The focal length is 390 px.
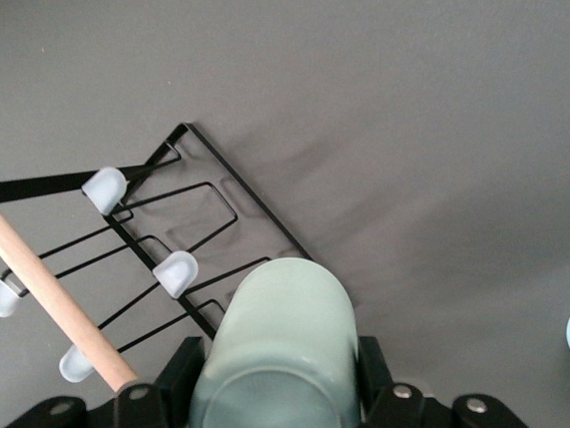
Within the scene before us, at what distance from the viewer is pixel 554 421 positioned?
1.093 feet

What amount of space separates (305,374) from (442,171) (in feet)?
0.817

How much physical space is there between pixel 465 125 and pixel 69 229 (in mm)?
396

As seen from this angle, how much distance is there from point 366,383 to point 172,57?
12.93 inches

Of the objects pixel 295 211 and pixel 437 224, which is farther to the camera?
pixel 295 211

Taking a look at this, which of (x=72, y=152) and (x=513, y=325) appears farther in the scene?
(x=72, y=152)

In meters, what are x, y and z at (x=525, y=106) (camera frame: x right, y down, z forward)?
(0.188, -0.084, 0.296)

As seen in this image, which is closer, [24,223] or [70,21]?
[70,21]

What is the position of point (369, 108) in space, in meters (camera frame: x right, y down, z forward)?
(0.070, -0.088, 0.323)

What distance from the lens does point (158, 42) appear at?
1.165 ft

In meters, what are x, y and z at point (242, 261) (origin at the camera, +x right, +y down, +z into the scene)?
(-0.040, 0.045, 0.374)

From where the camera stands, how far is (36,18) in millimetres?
379

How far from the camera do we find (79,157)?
39.5cm

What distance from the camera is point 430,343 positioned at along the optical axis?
0.346 metres

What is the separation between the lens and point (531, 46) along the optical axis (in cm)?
28.8

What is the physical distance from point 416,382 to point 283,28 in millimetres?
338

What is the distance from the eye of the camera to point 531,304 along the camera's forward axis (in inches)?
12.62

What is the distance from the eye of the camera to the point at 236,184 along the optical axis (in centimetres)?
36.1

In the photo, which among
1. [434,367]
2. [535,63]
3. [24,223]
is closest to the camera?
[535,63]

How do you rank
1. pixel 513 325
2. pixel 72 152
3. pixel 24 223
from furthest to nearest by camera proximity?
pixel 24 223 > pixel 72 152 > pixel 513 325

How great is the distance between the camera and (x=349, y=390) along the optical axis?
0.124m

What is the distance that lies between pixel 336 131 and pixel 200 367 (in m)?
0.237

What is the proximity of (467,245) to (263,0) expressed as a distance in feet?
0.882
